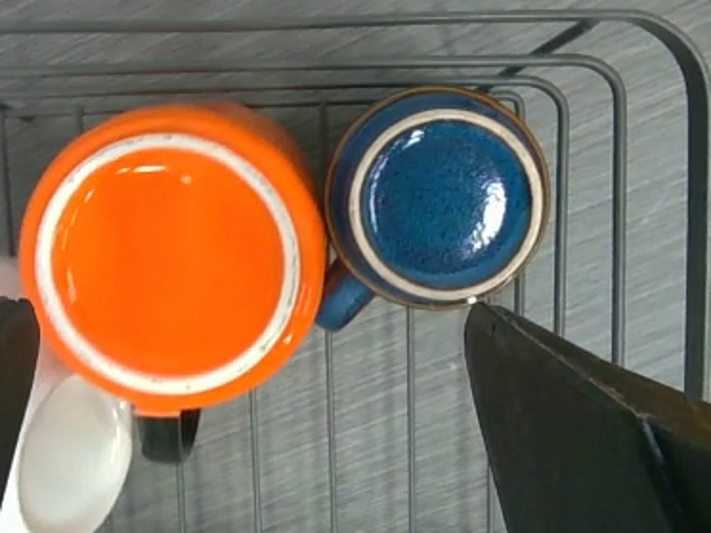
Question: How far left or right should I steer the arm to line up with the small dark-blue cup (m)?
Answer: 0.048 m to the right

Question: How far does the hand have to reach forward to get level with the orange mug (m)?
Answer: 0.040 m

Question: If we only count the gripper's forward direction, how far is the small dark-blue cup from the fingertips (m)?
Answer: 0.047 m

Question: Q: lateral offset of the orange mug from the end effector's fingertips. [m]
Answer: 0.020 m to the left

